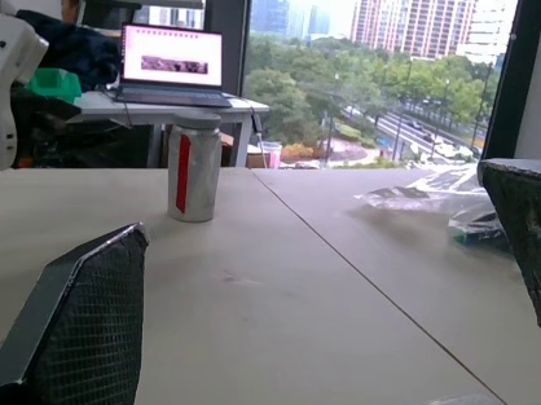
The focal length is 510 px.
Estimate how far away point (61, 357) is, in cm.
6.6
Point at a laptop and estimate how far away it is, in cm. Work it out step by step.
Location: (171, 66)
Edge pixels: (124, 62), (220, 71)
Size in the image = sqrt((220 - 124)^2 + (71 - 62)^2) = 96 px
Real size: about 29.5 cm
Distance = focal length * real size / size in the image = 510 * 29.5 / 96 = 156.7 cm
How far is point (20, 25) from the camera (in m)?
0.38
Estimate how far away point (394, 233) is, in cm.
57.9
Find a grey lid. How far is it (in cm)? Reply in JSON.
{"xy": [197, 119], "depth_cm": 52.6}
